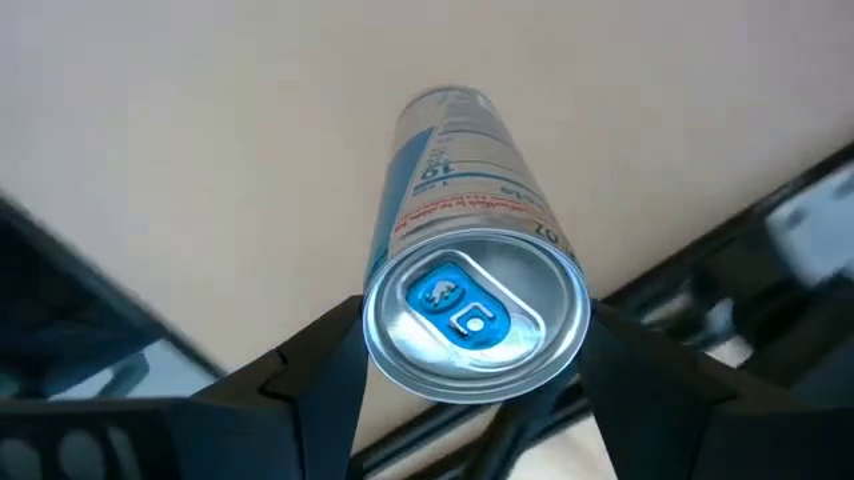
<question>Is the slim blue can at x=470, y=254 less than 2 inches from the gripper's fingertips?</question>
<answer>Yep.</answer>
